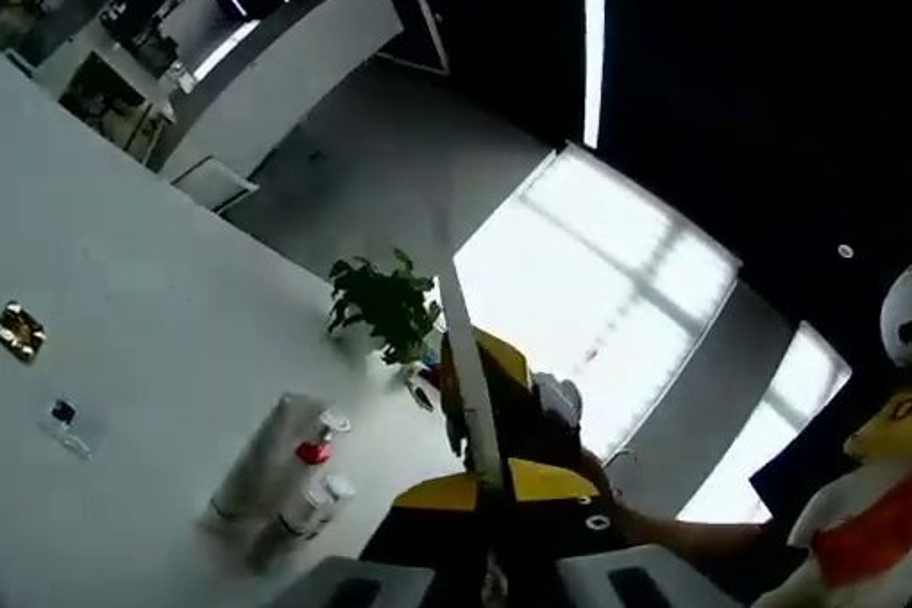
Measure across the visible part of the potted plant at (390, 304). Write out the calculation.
Physical size: about 36.6 cm
Edge pixels: (331, 272), (432, 327)
Apparent size = sqrt((432 - 331)^2 + (327 - 272)^2) = 115 px
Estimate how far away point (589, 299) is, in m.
2.577
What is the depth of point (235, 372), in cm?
49.3
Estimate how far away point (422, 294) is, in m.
1.193
